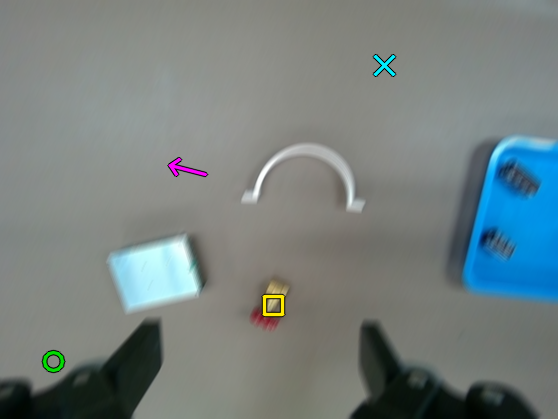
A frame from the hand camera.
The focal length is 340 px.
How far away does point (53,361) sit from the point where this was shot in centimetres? 61.0
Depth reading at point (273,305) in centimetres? 57.8
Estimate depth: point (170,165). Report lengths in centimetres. 55.5
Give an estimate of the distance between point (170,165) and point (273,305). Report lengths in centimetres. 29.1
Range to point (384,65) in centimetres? 53.7
